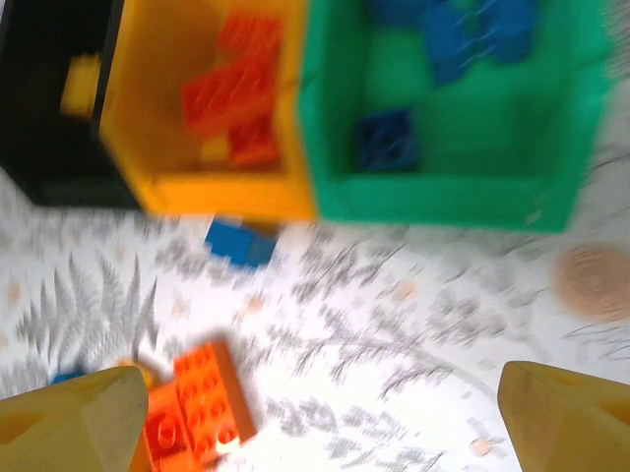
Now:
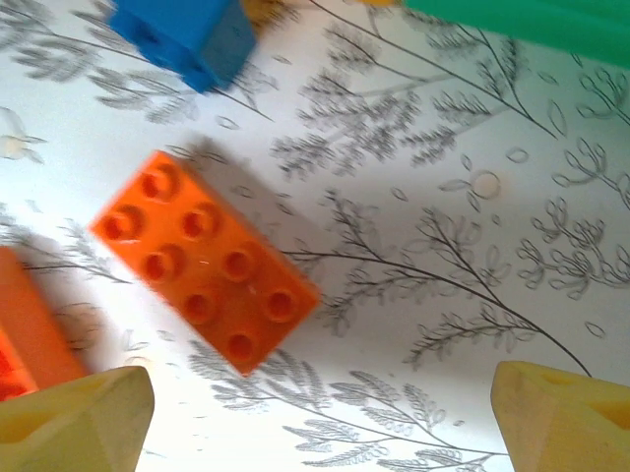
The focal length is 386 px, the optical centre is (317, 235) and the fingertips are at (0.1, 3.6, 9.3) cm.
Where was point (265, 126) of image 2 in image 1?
[284, 281]
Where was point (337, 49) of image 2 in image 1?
[311, 238]
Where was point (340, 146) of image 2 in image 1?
[321, 283]
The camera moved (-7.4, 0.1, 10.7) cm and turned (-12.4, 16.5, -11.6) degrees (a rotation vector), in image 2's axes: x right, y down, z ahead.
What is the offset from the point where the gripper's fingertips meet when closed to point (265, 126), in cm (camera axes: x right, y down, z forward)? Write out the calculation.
Match in image 1: (284, 281)
Lens distortion: small
Without the rotation = (284, 281) rotated by (12.4, -16.5, 11.6) degrees = (166, 177)
Disparity in x = 166 − 265 = -99 px
Pixels from centre = 166 − 317 = -151 px
Depth = (focal length × move right − pixels from centre × move ahead) ÷ disparity = (386 × (-7.4) − (-151) × 10.7) ÷ (-99) = (-2856.4 − (-1615.7)) ÷ (-99) = -1240.7 ÷ (-99) = 12.5 cm
Right of the camera = (x − centre x) × depth ÷ focal length = (265 − 317) × 12.5 ÷ 386 = -1.7 cm
Down from the camera = (y − centre y) × depth ÷ focal length = (126 − 235) × 12.5 ÷ 386 = -3.5 cm
From the fingertips = (right, down, depth) − fingertips = (-1.7, -3.5, 12.5) − (0.1, 3.6, 9.3) = (-1.8, -7.1, 3.2) cm
Would closing now pinch that exact spot? no
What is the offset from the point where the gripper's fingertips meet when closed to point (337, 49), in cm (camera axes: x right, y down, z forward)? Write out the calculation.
Match in image 1: (311, 238)
Lens distortion: small
Without the rotation = (311, 238) rotated by (12.4, -16.5, 11.6) degrees = (203, 138)
Disparity in x = 203 − 337 = -134 px
Pixels from centre = 203 − 317 = -114 px
Depth = (focal length × move right − pixels from centre × move ahead) ÷ disparity = (386 × (-7.4) − (-114) × 10.7) ÷ (-134) = (-2856.4 − (-1219.8)) ÷ (-134) = -1636.6 ÷ (-134) = 12.2 cm
Right of the camera = (x − centre x) × depth ÷ focal length = (337 − 317) × 12.2 ÷ 386 = 0.6 cm
Down from the camera = (y − centre y) × depth ÷ focal length = (49 − 235) × 12.2 ÷ 386 = -5.9 cm
From the fingertips = (right, down, depth) − fingertips = (0.6, -5.9, 12.2) − (0.1, 3.6, 9.3) = (0.5, -9.5, 2.9) cm
Would closing now pinch that exact spot? no
